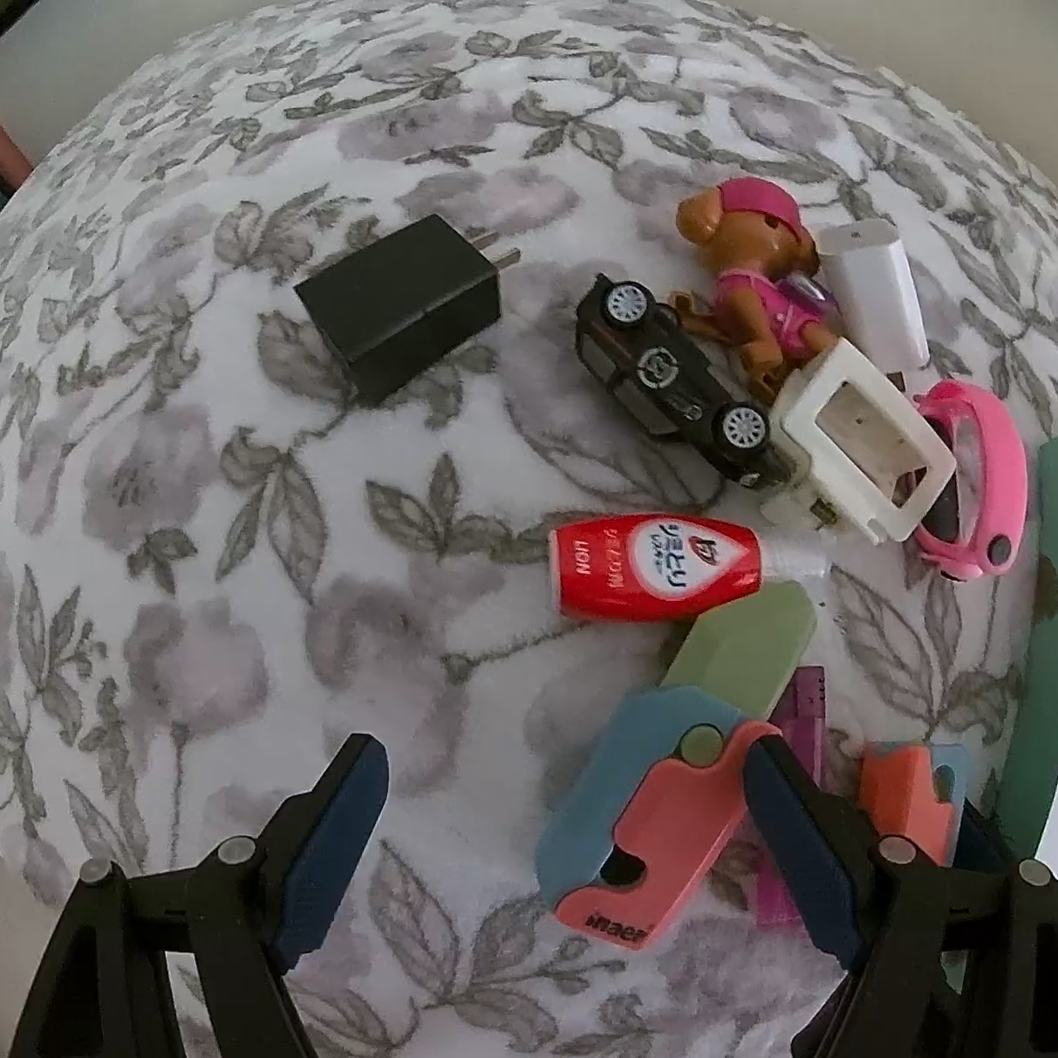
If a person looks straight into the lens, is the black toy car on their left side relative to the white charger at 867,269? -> No
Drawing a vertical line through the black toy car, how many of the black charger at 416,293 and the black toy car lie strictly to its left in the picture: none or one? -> One
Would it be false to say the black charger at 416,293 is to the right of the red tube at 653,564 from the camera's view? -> Yes
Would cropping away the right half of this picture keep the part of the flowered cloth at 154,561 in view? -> Yes
